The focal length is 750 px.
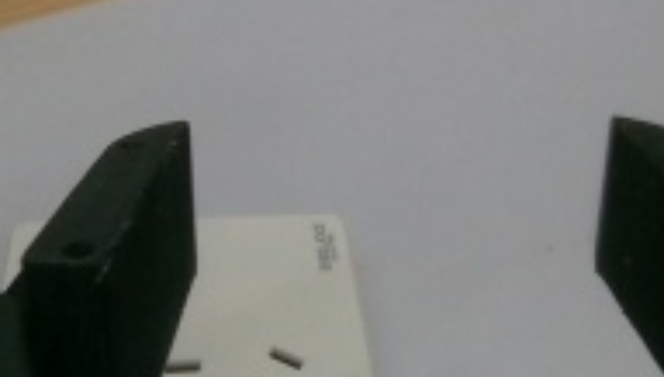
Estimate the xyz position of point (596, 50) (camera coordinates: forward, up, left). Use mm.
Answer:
(307, 57, -109)

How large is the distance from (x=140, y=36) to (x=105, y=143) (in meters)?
0.055

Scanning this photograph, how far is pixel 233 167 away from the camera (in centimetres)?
24.1

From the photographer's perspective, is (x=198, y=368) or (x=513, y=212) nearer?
(x=198, y=368)

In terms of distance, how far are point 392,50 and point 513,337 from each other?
4.89 inches

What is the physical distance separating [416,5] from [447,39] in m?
0.023

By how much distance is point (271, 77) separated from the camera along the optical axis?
270mm

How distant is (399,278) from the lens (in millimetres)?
223

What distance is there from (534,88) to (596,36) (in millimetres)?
50

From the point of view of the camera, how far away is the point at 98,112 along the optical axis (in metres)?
0.249

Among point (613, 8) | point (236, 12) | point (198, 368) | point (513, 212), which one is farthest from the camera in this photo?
point (613, 8)

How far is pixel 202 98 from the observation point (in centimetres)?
25.9

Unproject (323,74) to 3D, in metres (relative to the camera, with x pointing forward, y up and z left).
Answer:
(0.275, 0.042, 0.003)

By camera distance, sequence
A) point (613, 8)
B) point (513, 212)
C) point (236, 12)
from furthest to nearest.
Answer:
point (613, 8), point (236, 12), point (513, 212)

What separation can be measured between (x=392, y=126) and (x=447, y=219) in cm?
4.2

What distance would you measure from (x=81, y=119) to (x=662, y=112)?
0.698 ft

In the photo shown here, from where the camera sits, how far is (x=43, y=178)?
0.750ft

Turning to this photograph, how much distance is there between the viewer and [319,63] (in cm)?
27.8

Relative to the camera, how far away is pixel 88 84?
256mm

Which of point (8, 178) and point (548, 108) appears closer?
point (8, 178)

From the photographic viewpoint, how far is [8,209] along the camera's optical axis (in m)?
0.220

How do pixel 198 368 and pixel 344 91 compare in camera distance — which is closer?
pixel 198 368

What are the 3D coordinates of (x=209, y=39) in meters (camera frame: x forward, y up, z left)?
(0.280, 0.056, 0.046)
